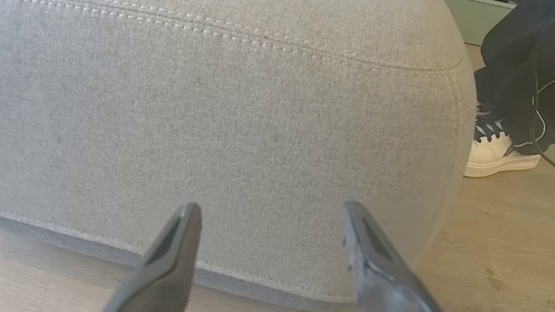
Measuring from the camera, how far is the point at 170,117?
0.263 metres

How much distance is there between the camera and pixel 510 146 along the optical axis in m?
0.766

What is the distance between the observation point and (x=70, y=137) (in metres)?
0.289

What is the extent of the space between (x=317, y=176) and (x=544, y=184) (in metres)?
0.772

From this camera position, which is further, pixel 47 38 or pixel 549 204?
pixel 549 204

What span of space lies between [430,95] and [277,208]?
0.138 m

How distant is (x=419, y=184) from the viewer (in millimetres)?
267

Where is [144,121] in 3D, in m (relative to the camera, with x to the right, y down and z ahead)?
(-0.097, -0.025, 0.268)

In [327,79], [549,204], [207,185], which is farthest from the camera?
[549,204]

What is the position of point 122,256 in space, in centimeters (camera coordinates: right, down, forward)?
(-17.2, 11.2, 40.1)

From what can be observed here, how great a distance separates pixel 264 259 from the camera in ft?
1.064

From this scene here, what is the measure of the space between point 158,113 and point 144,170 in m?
0.055

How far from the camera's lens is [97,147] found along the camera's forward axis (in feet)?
0.945

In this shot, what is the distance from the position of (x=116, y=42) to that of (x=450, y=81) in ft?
0.766

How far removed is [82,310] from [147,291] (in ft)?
1.387

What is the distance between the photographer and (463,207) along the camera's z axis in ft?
2.242

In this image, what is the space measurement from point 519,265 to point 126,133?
628 millimetres

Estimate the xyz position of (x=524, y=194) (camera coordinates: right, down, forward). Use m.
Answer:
(0.517, 0.081, 0.746)

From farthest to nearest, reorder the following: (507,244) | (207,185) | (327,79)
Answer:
1. (507,244)
2. (207,185)
3. (327,79)

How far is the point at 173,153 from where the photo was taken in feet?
0.907

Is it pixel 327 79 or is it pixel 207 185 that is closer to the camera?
pixel 327 79

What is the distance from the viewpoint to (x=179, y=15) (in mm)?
249
